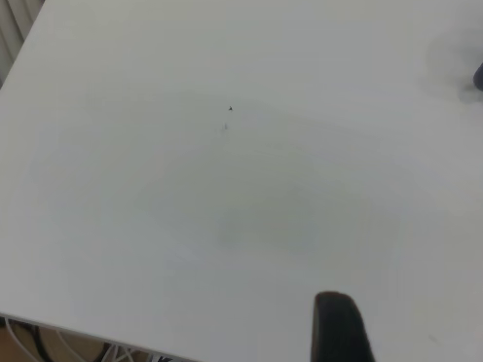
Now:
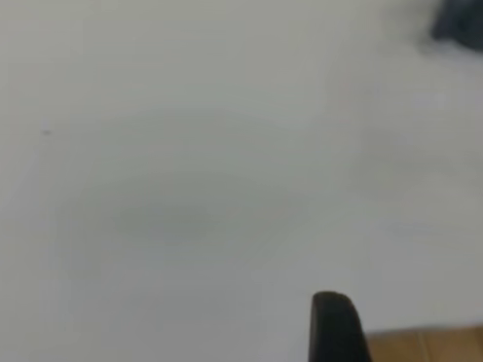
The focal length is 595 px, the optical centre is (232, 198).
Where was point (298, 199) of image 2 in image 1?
[454, 241]
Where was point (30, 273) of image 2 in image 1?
[179, 228]
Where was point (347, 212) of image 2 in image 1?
out of view
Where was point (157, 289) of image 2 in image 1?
[287, 281]
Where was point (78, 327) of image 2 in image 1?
[206, 290]
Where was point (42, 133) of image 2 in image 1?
[225, 106]
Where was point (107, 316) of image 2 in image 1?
[235, 290]
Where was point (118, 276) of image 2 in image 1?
[255, 257]
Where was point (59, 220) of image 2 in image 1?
[218, 188]
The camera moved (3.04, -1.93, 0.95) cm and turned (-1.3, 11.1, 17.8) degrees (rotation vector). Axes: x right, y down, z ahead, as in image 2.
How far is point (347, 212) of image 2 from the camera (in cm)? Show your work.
In image 1: out of view, so can't triangulate
Depth ≈ 52.5 cm
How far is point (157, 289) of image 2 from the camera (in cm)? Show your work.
In image 1: (287, 281)
Lens distortion: small
With the camera's turn undone = (287, 281) rotated by (1.3, -11.1, -17.8) degrees = (194, 264)
Shift in x = 194 - 157 = 37 px
Pixels from centre = 194 - 232 = -38 px
Depth = (focal length * move right - pixels from centre * move ahead) / shift = (595 * 3.04 - (-38) * 0.95) / 37 = (1808.8 - (-36.1)) / 37 = 1844.9 / 37 = 49.9 cm
